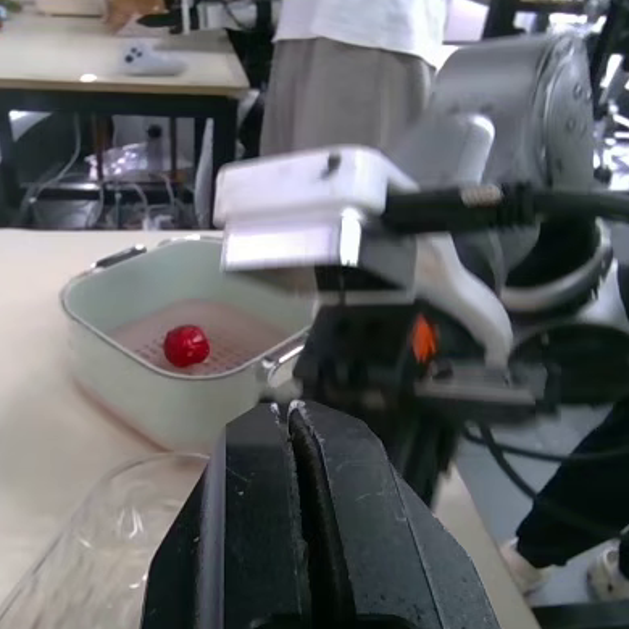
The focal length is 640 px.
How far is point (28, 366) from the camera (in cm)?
46.2
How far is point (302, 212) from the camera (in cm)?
14.3
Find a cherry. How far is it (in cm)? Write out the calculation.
Pixel: (187, 347)
Opposite edges: (164, 353), (207, 339)
Size in the image = √((207 − 164)² + (353 − 339)²) = 45 px
Real size ≈ 3.1 cm
Distance = focal length × real size ÷ size in the image = 640 × 3.1 ÷ 45 = 44.1 cm
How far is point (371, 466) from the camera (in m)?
0.071
